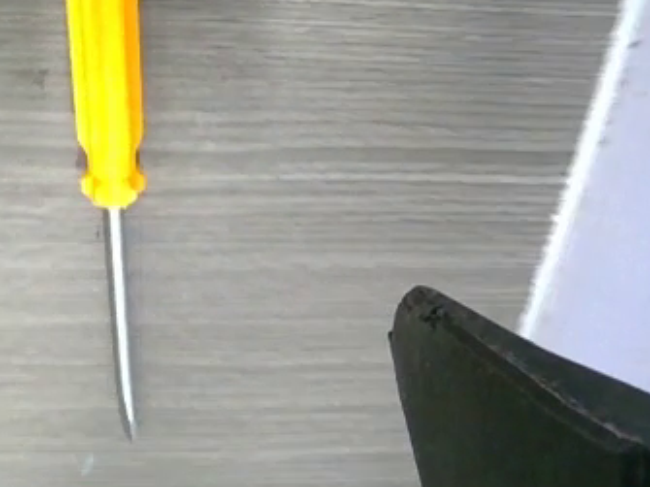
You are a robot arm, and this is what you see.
Estimate the distance that separates the screwdriver seen at (x=103, y=74) and the spot at pixel (x=200, y=297).
(A) 5cm
(B) 8cm
B
camera to the screwdriver seen at (x=103, y=74) distance pls
(A) 163cm
(B) 40cm
(C) 81cm
(D) 20cm
D
For this image, determine the depth of the spot at pixel (x=243, y=160).
(A) 76cm
(B) 52cm
(C) 24cm
(D) 35cm
C
